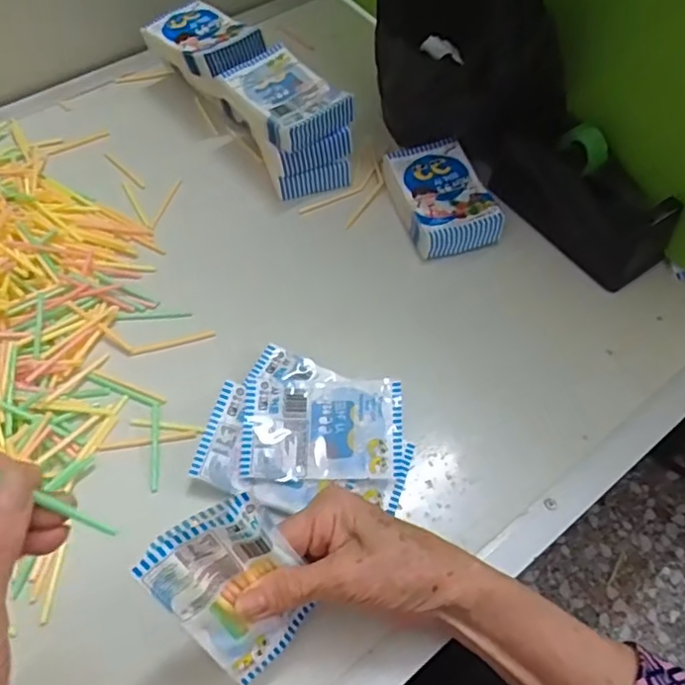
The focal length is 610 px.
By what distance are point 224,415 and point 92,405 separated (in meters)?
0.100

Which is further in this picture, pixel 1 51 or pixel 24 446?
pixel 1 51

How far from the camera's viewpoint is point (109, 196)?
559 mm

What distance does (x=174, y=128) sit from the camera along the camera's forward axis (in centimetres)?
60.0

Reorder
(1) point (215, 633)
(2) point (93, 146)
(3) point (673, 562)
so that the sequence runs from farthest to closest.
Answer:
(3) point (673, 562) > (2) point (93, 146) > (1) point (215, 633)

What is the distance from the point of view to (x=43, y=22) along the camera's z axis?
716 millimetres

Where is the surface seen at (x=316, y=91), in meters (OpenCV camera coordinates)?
(-0.022, -0.214, 0.521)

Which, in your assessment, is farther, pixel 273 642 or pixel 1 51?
pixel 1 51

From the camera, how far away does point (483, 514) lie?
39.7cm

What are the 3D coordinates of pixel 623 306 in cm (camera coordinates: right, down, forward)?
(22.5, -2.9, 49.0)

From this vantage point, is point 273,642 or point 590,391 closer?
point 273,642

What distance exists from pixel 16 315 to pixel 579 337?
17.04 inches

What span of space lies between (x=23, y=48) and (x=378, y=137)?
0.452 m

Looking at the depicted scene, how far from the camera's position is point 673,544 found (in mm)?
1029

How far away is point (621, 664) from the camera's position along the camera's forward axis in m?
0.315

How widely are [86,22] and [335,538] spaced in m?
0.699

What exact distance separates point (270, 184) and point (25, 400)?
27.7 cm

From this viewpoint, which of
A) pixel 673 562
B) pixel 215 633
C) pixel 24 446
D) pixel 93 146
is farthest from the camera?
pixel 673 562

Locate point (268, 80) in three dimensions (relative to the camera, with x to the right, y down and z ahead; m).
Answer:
(-0.065, -0.229, 0.534)

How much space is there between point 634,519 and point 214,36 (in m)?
0.985

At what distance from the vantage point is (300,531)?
0.320 metres

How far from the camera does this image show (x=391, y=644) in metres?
0.354

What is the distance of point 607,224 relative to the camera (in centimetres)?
46.7
